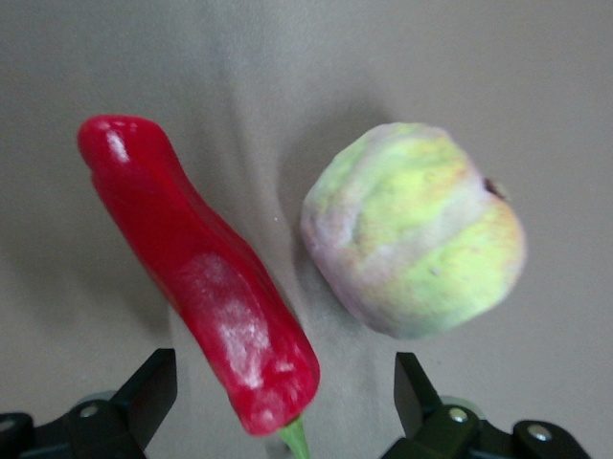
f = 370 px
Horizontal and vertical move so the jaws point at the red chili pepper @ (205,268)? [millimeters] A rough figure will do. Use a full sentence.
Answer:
You point straight at the red chili pepper @ (205,268) after moving 23 millimeters to the left and 55 millimeters up.
